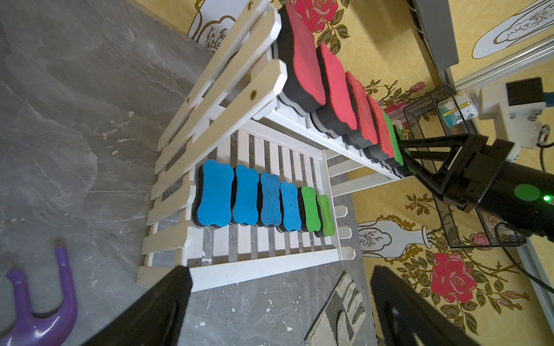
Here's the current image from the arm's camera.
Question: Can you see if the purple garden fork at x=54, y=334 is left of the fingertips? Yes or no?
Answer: Yes.

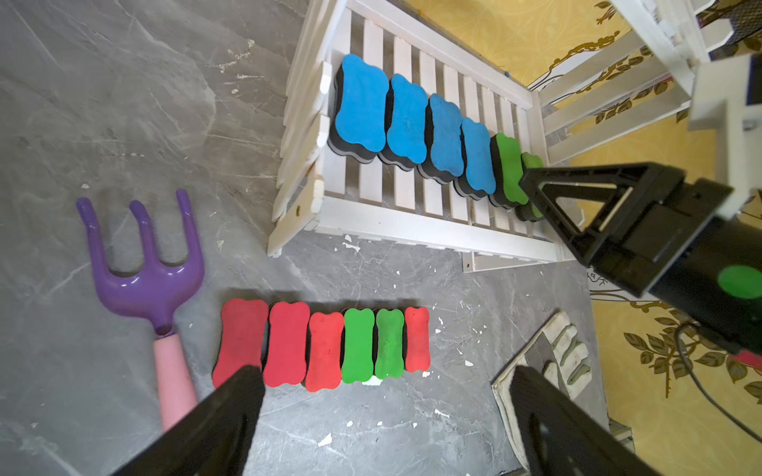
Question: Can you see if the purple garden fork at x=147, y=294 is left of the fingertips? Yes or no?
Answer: Yes.

